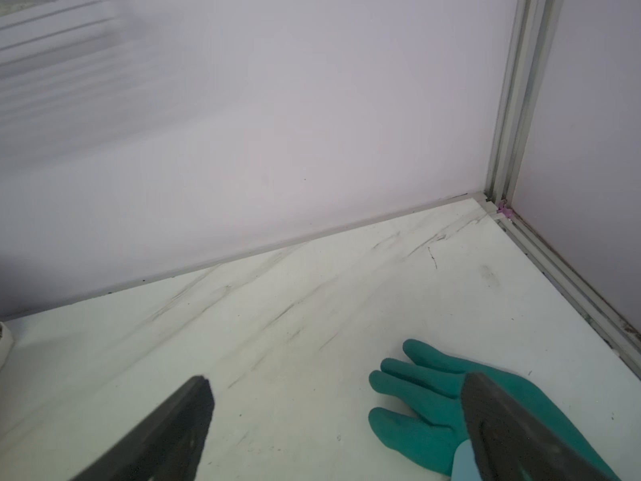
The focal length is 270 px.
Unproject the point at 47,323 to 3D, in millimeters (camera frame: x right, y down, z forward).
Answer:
(-424, 120, 442)

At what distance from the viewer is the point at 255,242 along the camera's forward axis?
0.467 m

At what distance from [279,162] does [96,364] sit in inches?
13.50

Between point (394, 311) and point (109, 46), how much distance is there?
16.22 inches

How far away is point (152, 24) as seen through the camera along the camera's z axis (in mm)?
285

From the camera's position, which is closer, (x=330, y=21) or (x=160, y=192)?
(x=330, y=21)

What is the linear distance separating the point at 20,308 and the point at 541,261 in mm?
826

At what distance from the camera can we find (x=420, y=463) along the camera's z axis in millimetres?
212

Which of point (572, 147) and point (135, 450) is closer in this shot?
point (135, 450)

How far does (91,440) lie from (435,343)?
1.223 feet

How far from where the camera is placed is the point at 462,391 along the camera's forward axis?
97 millimetres

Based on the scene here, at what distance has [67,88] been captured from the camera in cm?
31.2

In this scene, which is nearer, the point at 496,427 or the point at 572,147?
the point at 496,427

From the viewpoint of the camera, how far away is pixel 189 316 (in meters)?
0.386

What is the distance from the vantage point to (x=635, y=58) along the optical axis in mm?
219

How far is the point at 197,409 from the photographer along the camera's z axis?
0.299 ft

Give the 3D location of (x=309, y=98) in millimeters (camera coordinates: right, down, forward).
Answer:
(-13, -169, 341)

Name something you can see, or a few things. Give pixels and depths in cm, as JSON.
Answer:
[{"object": "teal glove", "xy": [419, 395], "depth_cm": 22.7}]
